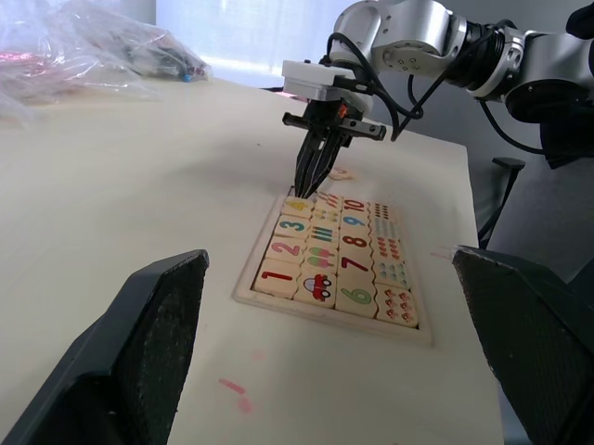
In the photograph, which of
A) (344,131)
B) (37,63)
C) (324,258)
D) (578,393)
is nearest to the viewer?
(578,393)

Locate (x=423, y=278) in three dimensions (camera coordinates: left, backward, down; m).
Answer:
(-0.101, -0.294, 0.047)

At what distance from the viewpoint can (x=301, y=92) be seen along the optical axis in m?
0.308

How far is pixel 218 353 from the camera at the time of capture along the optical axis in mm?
185

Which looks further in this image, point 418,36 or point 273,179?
point 273,179

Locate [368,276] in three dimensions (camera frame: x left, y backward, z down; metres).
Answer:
(-0.052, -0.275, 0.042)

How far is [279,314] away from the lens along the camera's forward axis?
22.1 cm

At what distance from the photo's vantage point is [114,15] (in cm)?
70.3

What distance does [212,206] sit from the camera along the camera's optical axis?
0.319 metres

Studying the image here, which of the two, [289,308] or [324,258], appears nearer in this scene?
[289,308]

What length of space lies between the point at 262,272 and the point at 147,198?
0.414ft

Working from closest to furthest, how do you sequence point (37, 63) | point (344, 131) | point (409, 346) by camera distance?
point (409, 346)
point (344, 131)
point (37, 63)

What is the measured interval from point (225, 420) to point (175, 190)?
223mm

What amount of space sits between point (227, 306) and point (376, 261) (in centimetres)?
13.2

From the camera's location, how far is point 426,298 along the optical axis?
10.67 inches

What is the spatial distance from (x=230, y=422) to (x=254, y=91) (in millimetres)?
751

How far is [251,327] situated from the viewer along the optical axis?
20.6 cm

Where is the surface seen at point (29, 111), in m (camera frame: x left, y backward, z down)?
(0.303, -0.409, -0.122)

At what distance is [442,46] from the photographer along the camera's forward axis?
1.117ft

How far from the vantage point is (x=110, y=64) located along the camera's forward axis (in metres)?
0.587

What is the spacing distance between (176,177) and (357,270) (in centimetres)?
19.7

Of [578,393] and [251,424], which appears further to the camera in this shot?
[251,424]
